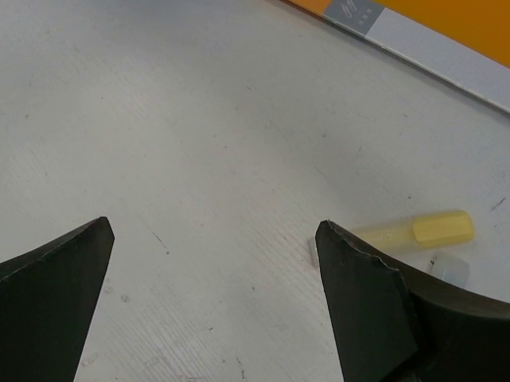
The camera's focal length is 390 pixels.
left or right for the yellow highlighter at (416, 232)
right
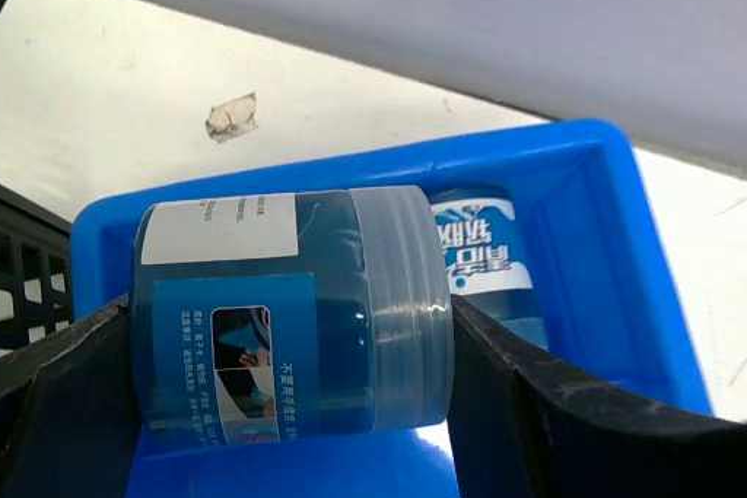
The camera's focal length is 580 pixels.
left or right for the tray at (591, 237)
right
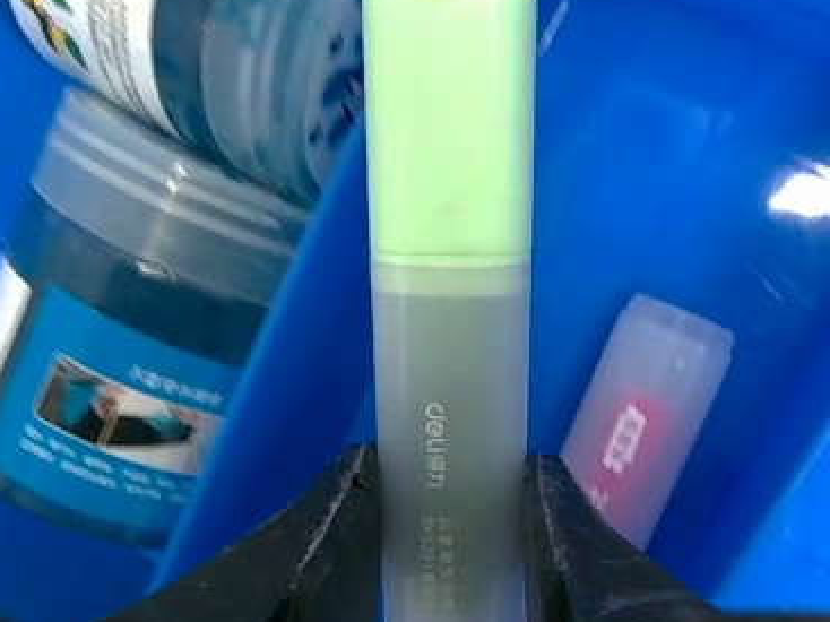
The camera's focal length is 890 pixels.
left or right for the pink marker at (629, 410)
right
